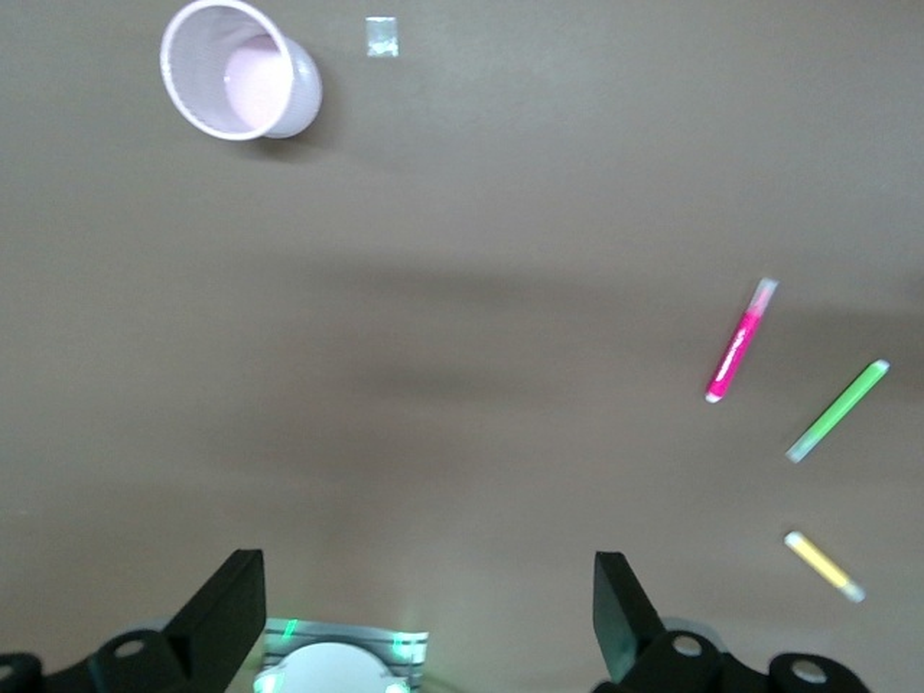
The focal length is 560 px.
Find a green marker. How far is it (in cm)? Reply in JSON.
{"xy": [877, 368], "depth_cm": 56.2}
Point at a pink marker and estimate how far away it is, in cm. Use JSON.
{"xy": [745, 331], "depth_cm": 54.6}
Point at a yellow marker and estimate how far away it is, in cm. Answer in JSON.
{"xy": [794, 540], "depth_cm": 63.5}
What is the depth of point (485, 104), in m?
0.484
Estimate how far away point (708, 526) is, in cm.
63.4
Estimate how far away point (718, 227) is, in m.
0.522
